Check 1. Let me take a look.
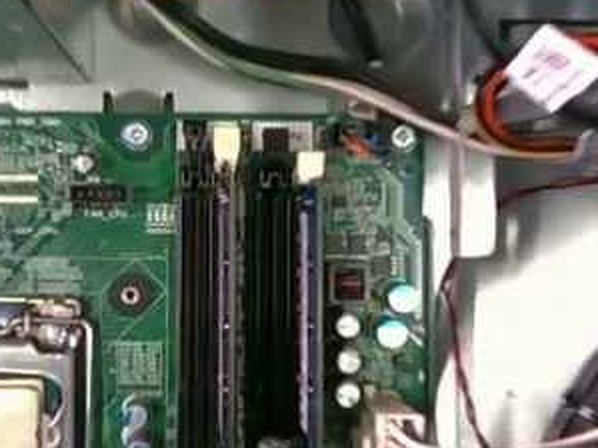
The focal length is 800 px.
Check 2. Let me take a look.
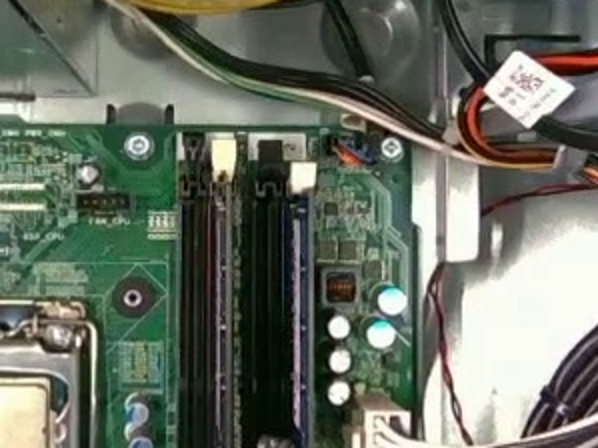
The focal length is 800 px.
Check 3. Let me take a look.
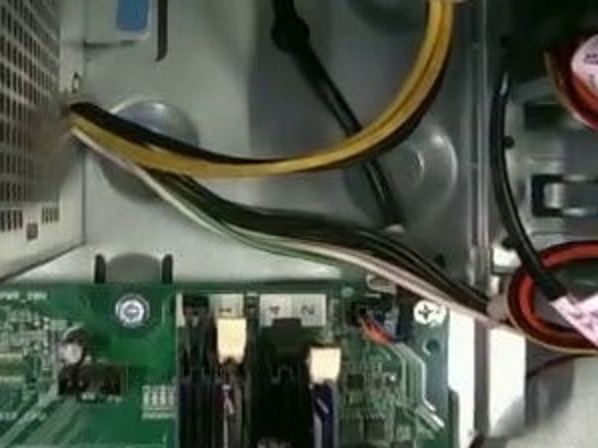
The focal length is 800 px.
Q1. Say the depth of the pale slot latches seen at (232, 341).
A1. 18.6 centimetres

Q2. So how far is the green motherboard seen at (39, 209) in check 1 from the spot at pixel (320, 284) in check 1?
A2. 7.9 centimetres

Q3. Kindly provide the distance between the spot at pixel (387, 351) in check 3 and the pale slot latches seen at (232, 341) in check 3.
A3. 4.1 centimetres

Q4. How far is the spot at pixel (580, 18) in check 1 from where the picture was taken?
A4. 23.5 centimetres

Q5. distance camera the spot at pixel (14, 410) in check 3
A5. 19.1 centimetres

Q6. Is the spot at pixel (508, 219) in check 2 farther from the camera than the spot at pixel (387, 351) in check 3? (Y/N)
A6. Y

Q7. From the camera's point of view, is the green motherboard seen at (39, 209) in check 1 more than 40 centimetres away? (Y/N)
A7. N

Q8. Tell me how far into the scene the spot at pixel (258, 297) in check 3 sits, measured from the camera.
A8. 19.9 centimetres

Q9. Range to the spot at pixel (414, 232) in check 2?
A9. 24.5 centimetres

